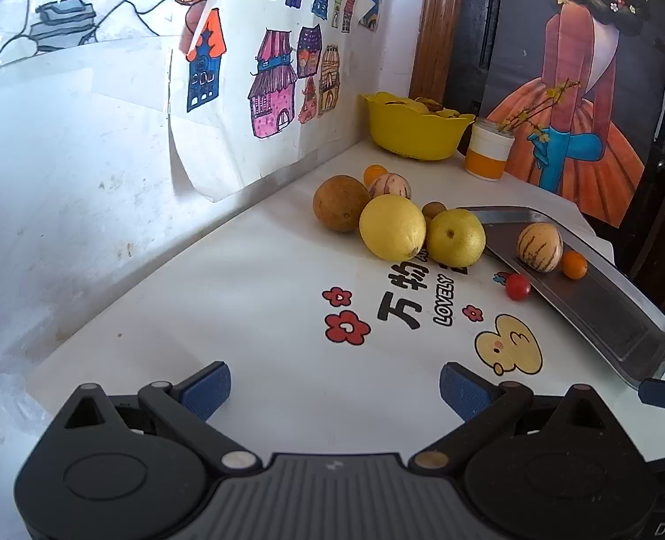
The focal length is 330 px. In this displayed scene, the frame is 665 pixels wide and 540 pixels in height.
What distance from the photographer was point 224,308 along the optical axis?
0.194 meters

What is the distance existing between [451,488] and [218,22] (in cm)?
28.0

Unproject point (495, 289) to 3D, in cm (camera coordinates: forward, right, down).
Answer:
(26.9, 14.7, 1.6)

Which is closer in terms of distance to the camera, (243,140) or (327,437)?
(327,437)

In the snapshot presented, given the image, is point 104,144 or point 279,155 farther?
point 279,155

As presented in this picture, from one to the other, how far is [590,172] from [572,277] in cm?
73.9

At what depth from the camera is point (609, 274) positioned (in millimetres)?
313

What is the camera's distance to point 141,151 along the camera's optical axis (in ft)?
0.576

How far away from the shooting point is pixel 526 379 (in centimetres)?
18.7

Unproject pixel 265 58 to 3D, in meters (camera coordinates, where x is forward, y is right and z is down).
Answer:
(0.249, -0.061, -0.193)

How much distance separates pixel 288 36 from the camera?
0.263 meters

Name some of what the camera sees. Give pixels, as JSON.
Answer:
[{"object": "small brownish fruit", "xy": [433, 209]}]

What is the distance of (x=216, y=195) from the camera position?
22.6cm

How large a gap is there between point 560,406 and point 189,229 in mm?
263

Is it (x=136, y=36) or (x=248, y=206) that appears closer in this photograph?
(x=136, y=36)

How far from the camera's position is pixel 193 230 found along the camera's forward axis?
253mm

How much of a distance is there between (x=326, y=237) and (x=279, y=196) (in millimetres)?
86

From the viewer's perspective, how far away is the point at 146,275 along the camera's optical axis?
0.214 m
